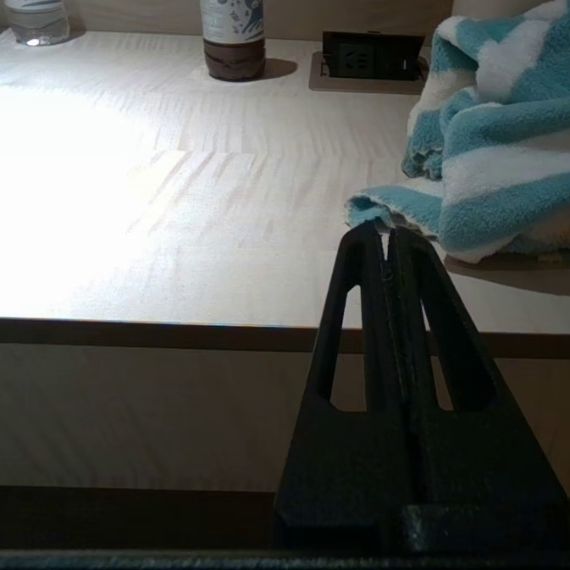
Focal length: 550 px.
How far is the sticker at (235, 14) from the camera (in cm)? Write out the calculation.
Actual size ≈ 6.0 cm
Endpoints: (201, 14), (262, 14)
Size in the image = 262 − 201 = 61 px
Depth = focal length × actual size / size in the image = 550 × 6.0 / 61 = 54.1 cm
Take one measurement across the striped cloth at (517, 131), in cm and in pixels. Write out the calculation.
Actual size ≈ 15.1 cm
Endpoints: (517, 17), (517, 251)
Size in the image = 251 − 17 = 234 px
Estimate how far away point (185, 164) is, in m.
0.431
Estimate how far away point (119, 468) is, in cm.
37.0
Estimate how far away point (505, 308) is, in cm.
31.6
